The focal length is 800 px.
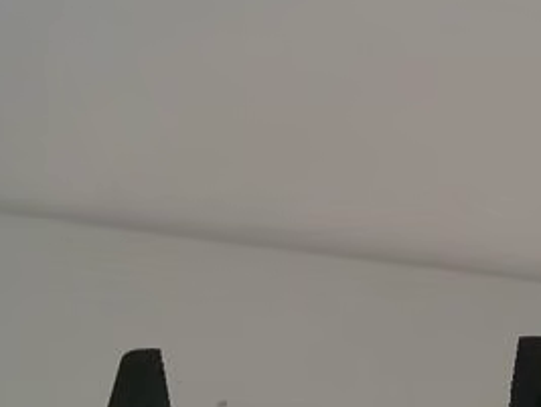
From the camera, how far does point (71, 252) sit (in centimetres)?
48.3

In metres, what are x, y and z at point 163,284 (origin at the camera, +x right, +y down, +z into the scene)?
(-0.061, 0.047, 0.454)

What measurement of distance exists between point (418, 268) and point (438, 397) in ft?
0.368

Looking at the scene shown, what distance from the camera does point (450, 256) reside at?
0.475 metres

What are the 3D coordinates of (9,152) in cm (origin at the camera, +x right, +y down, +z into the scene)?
(-16.2, -3.0, 50.9)

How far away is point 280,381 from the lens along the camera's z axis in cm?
38.4

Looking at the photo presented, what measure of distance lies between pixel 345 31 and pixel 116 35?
12.7 cm

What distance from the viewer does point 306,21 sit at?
42.5 centimetres

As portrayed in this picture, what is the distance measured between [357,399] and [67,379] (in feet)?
0.460

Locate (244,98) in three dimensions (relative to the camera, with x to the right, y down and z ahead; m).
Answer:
(-0.014, -0.058, 0.455)

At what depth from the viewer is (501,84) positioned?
41.6 cm

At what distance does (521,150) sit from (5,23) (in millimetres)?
296

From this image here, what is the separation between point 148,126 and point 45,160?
0.248ft

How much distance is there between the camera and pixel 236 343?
1.342 ft

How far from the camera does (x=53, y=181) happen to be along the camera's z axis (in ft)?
1.680

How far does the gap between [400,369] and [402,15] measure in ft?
0.588

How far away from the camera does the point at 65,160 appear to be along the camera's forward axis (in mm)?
502

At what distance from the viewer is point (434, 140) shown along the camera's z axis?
44.1 cm
